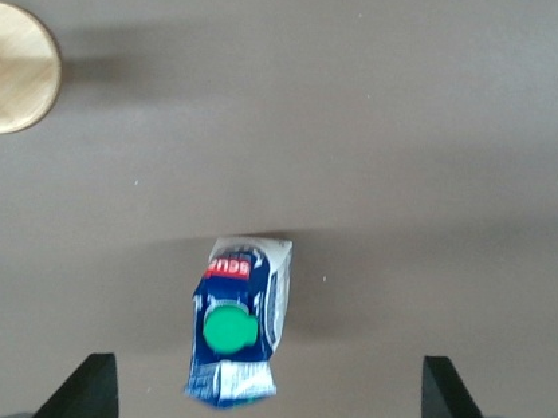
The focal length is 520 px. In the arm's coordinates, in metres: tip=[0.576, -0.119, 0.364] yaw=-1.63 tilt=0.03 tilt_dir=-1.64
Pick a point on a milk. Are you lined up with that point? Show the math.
Milk: at (238, 323)
Going straight down, the gripper lands at: (282, 219)
Error right in the picture ≈ -0.029 m
Error up in the picture ≈ -0.042 m
Picture right, in the arm's axes = (cos(yaw), sin(yaw)) = (cos(-1.63), sin(-1.63)) = (-0.059, -0.998)
Picture up, in the arm's axes = (-sin(yaw), cos(yaw)) = (0.998, -0.059)
Move = error right · picture right + error up · picture up = -0.029 · (-0.059, -0.998) + (-0.042) · (0.998, -0.059) = (-0.040, 0.031) m
Goal = tip + move = (0.576, -0.119) + (-0.040, 0.031) = (0.536, -0.088) m
Distance to move = √((-0.040)² + 0.031²) = 0.051 m
Lined up (within 0.02 m)? 0.051 ≥ 0.02, so no
